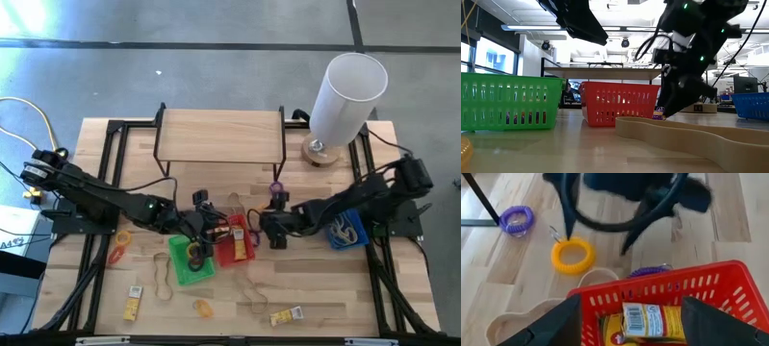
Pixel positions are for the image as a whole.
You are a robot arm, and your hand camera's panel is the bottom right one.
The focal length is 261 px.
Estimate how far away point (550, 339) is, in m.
0.069
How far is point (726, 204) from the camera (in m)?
0.323
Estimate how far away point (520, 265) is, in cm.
31.3
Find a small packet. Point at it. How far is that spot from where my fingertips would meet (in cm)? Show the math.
Where the fingertips would meet: at (632, 311), depth ~ 11.0 cm
Small packet: at (650, 319), depth ~ 21.8 cm
Forward = object depth - fingertip depth = 21.8 - 11.0 = 10.8 cm
Right of the fingertips ~ 2.6 cm
Down from the fingertips ~ 2.6 cm
Total distance = sqrt(forward**2 + right**2 + down**2) = sqrt(10.8**2 + 2.6**2 + 2.6**2) = 11.4 cm
